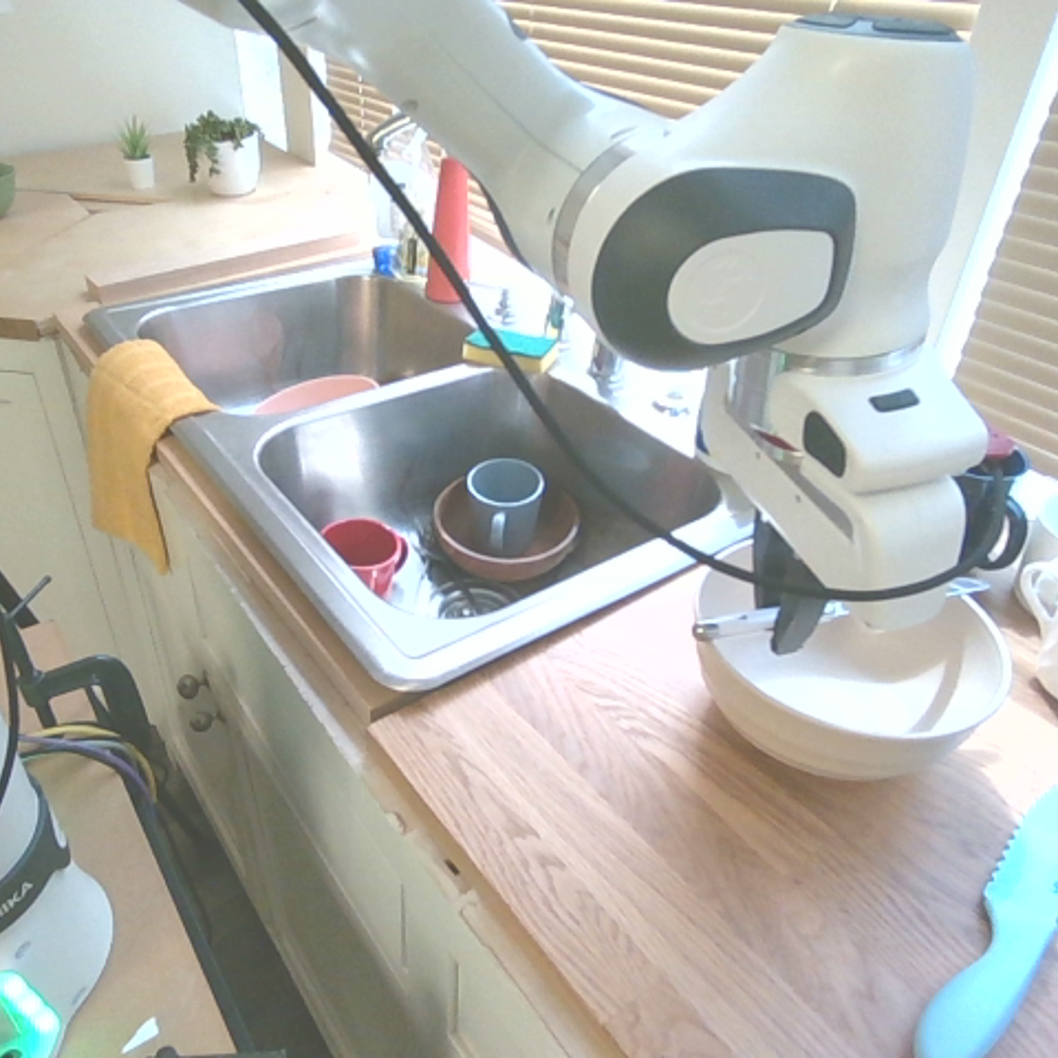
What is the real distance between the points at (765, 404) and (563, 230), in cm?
13.6
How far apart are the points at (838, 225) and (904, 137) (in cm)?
4.3
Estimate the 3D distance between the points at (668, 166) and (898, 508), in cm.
18.2
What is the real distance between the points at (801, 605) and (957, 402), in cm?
15.8
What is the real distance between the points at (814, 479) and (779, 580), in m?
0.112
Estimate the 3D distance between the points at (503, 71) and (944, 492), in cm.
27.5
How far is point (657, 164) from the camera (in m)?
0.338
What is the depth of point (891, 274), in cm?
36.9
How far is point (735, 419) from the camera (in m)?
0.515
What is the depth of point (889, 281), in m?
0.372
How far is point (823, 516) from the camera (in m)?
0.438
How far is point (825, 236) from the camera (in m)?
0.337
